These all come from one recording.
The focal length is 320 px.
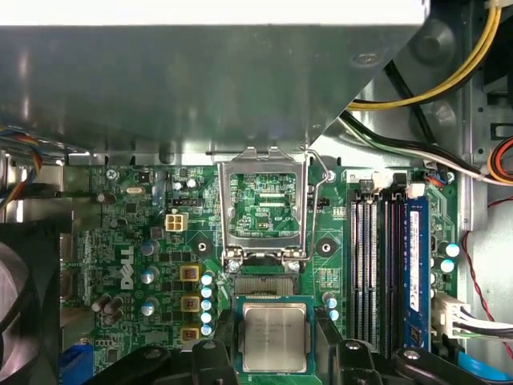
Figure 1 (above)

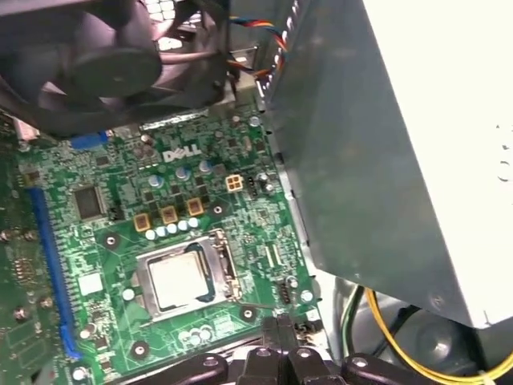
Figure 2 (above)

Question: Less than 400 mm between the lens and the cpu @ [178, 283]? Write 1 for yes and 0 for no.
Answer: 1

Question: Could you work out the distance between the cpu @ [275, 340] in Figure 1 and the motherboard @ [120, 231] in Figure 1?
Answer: The cpu @ [275, 340] in Figure 1 and the motherboard @ [120, 231] in Figure 1 sit about 113 mm from each other.

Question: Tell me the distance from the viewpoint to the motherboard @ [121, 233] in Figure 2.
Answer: The motherboard @ [121, 233] in Figure 2 appears at a camera distance of 217 mm.

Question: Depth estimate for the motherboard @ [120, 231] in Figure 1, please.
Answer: The camera is separated from the motherboard @ [120, 231] in Figure 1 by 194 mm.

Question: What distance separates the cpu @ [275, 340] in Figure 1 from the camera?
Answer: From the lens, the cpu @ [275, 340] in Figure 1 is about 148 mm away.

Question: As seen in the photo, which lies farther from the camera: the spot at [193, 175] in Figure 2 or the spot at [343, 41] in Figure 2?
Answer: In terms of distance to the camera, between the spot at [193, 175] in Figure 2 and the spot at [343, 41] in Figure 2 the larger belongs to the spot at [193, 175] in Figure 2.

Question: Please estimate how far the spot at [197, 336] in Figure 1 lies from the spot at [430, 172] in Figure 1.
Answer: The estimated distance from the spot at [430, 172] in Figure 1 to the spot at [197, 336] in Figure 1 is 167 mm.

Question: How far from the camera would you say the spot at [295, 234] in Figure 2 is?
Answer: The spot at [295, 234] in Figure 2 is at a depth of 231 mm.

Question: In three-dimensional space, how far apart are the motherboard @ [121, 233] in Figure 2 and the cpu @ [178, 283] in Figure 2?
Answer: The 3D distance between the motherboard @ [121, 233] in Figure 2 and the cpu @ [178, 283] in Figure 2 comes to 53 mm.

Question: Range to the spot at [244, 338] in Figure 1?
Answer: The distance between the lens and the spot at [244, 338] in Figure 1 is 149 mm.

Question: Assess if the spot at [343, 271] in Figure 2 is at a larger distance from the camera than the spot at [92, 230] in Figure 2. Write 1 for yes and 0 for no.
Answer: 0

